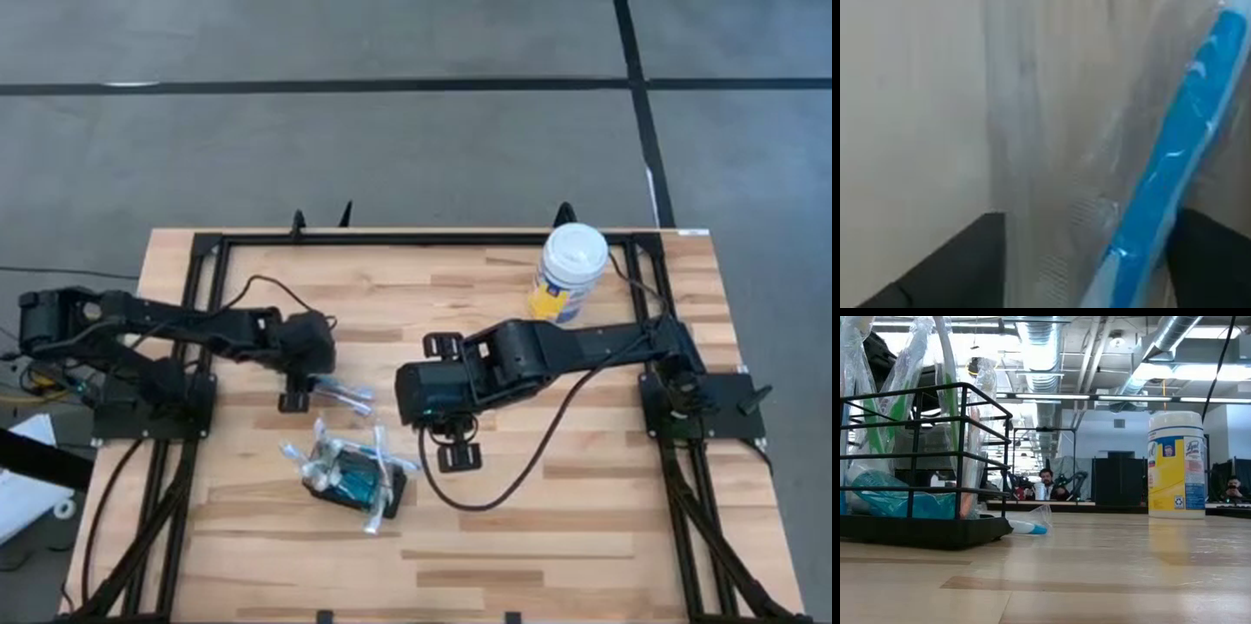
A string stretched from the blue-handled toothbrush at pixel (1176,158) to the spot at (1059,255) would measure 30 mm.
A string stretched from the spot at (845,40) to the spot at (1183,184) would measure 73 mm.
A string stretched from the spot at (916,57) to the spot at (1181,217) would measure 60 mm.
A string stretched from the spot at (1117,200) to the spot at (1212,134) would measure 22 mm.
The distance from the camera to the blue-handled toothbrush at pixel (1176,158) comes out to 99 mm.
